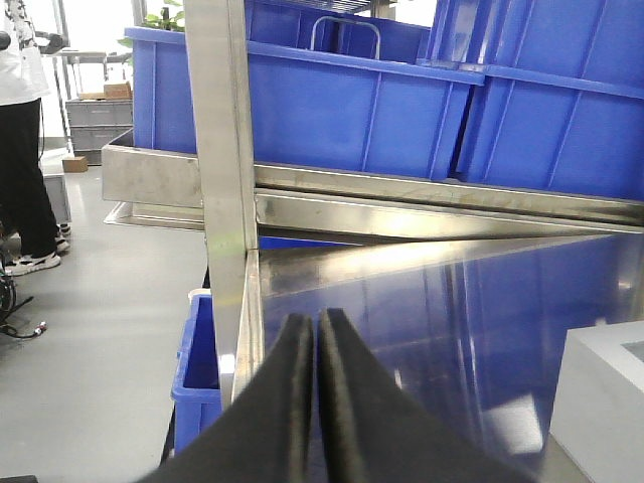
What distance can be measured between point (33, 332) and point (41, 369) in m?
0.268

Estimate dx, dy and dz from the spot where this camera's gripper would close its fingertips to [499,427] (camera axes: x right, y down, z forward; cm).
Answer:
(12.5, 10.7, 21.4)

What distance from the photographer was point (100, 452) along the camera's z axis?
52.35 inches

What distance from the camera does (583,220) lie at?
28.33 inches

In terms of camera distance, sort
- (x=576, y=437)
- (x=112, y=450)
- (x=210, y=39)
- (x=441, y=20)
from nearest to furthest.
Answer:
1. (x=576, y=437)
2. (x=210, y=39)
3. (x=441, y=20)
4. (x=112, y=450)

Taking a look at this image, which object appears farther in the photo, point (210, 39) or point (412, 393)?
point (210, 39)

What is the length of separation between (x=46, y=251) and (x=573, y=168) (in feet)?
8.007

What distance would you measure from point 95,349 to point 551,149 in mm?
1623

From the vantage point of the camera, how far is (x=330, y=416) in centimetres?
9.8

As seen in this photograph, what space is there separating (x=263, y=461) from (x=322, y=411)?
0.055 meters

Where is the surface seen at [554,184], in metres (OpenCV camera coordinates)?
(0.364, -0.054, 0.746)

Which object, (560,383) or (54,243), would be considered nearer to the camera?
(560,383)

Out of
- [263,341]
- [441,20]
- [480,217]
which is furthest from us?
[441,20]

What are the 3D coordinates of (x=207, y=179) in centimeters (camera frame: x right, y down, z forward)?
(-12.5, -5.0, 60.4)

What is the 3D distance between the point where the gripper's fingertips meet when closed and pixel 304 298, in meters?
0.400

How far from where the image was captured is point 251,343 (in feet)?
1.455

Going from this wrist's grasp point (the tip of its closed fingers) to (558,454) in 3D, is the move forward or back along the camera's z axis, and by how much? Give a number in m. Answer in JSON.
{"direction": "forward", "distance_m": 0.190}

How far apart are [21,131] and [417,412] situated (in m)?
2.562

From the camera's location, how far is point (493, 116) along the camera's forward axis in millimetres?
704

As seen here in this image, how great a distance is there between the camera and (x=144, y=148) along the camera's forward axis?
68.0 cm

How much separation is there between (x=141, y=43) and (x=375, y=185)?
0.348 meters

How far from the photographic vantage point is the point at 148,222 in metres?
0.675

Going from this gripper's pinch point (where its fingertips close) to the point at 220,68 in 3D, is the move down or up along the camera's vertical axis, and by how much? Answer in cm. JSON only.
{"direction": "up", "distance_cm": 20.2}

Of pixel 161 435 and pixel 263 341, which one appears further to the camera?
pixel 161 435

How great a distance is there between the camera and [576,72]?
695mm

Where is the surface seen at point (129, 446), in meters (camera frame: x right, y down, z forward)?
(-0.488, 0.607, 1.348)

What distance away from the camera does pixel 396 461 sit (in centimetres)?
6.3
